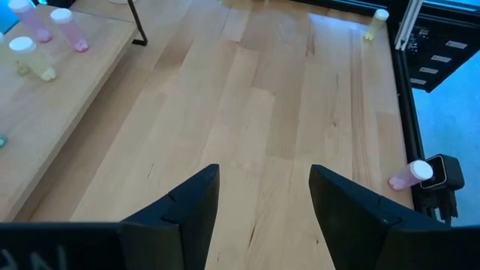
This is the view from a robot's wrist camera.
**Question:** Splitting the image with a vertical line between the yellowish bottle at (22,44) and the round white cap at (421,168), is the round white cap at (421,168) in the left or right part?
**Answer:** right

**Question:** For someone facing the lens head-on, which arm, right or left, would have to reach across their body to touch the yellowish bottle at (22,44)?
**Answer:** left

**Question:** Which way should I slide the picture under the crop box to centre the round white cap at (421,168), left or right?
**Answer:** left

